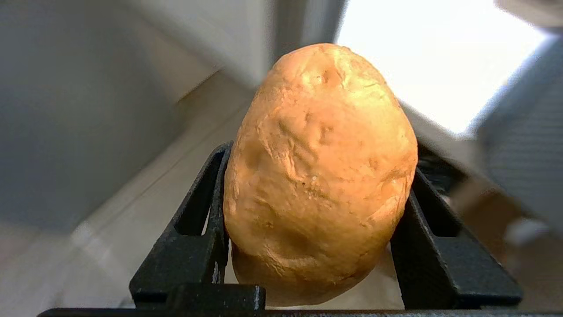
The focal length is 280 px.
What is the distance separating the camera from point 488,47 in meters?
0.368

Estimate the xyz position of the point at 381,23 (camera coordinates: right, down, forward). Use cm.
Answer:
(13.3, -18.4, 38.3)

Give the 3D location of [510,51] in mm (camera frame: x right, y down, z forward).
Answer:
(294, -139, 364)

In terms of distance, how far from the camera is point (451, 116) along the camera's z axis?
1.079 ft

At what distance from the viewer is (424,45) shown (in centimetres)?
36.8

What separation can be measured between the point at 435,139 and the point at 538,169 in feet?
0.329

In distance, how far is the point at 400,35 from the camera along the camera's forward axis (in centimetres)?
37.5

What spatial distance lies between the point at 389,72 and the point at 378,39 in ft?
0.175

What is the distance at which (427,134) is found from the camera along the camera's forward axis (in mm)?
330

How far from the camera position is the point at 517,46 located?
0.368m

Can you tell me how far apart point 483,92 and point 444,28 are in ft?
0.348

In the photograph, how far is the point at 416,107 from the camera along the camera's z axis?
33.4 cm

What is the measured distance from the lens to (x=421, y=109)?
0.333 m

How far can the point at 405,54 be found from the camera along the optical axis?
0.362 meters

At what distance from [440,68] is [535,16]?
0.175 metres

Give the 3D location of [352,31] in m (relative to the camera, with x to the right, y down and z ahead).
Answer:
(0.092, -0.169, 0.378)
